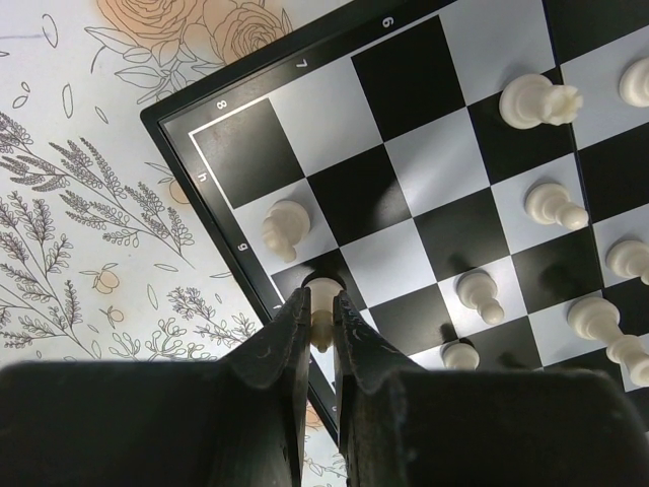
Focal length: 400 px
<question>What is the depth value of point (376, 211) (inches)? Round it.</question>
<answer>6 inches.</answer>
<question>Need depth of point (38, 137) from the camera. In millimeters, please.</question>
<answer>162 millimeters.</answer>
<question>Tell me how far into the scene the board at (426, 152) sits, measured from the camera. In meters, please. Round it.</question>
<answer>0.15 meters.</answer>
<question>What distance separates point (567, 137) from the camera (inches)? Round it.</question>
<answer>6 inches.</answer>
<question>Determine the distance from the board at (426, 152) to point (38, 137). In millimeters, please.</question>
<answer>158 millimeters.</answer>
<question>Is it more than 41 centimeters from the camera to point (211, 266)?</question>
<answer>No.</answer>
